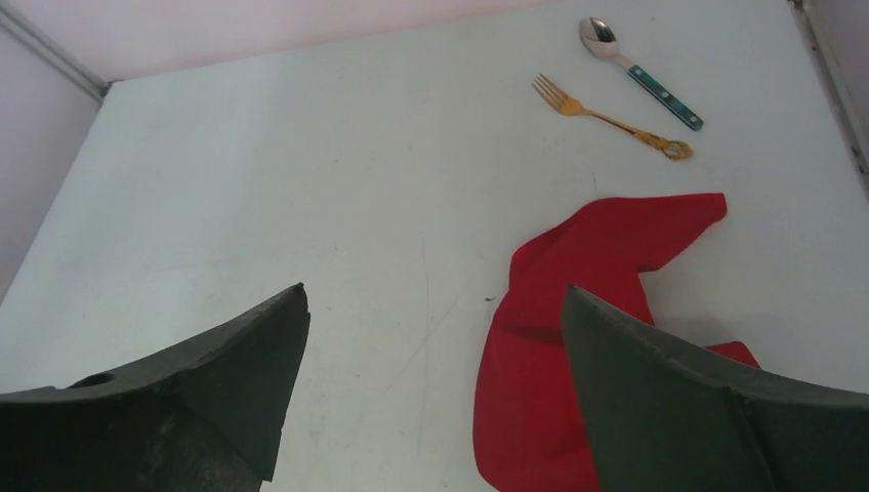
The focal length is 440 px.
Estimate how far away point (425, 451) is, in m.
0.42
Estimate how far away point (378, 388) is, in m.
0.46
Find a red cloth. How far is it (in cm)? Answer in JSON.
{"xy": [625, 235], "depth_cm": 43.3}
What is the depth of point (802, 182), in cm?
44.1
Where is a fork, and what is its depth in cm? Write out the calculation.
Location: (566, 105)
Endpoints: (532, 85), (687, 158)
Span in pixels = √((687 - 532)² + (158 - 85)²) = 171 px
True span ≈ 21.0 cm
Distance from the camera = focal length · true span / span in pixels = 440 · 21.0 / 171 = 54.0 cm
